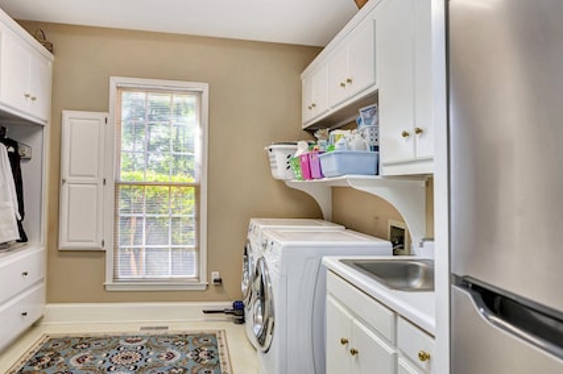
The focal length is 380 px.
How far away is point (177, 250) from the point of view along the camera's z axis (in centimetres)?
351

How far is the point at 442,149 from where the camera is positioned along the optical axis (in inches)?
34.8

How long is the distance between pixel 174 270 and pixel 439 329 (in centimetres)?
296

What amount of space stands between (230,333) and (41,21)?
10.5ft

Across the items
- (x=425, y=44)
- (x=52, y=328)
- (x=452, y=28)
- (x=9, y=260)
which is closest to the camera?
(x=452, y=28)

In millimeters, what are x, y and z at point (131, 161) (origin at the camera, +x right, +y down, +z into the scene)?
(-1406, -242, 3429)

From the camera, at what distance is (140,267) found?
3.44 meters

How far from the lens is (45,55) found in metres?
3.06

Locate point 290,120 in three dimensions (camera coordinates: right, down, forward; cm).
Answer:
(8, -67, 374)

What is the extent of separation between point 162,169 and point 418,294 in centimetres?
272

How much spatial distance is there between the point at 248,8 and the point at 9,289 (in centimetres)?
273

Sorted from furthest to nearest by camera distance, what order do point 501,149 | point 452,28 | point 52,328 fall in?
point 52,328, point 452,28, point 501,149

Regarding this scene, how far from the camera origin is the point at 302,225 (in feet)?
9.91

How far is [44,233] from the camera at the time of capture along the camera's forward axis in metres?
3.15

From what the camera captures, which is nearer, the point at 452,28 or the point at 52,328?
the point at 452,28

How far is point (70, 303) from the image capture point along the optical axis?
3.30 metres

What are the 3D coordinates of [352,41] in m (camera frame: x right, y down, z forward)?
(0.45, -0.94, 2.41)

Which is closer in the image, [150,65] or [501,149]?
[501,149]

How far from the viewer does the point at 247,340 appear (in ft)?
10.1

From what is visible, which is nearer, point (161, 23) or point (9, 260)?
point (9, 260)

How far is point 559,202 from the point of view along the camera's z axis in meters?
0.59

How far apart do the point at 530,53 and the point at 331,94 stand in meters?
2.26

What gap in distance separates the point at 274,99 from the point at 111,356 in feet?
8.52
